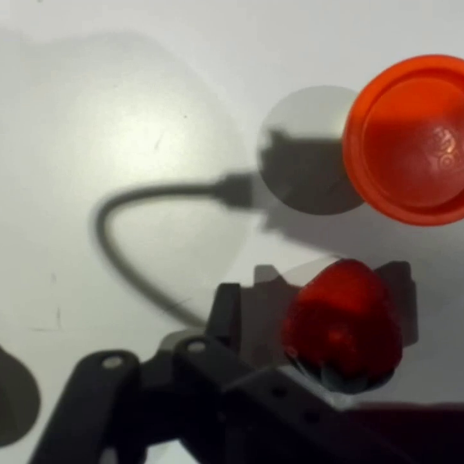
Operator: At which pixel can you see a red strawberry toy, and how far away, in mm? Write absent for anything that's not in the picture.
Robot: column 343, row 321, 167 mm
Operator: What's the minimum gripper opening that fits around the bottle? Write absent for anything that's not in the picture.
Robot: absent
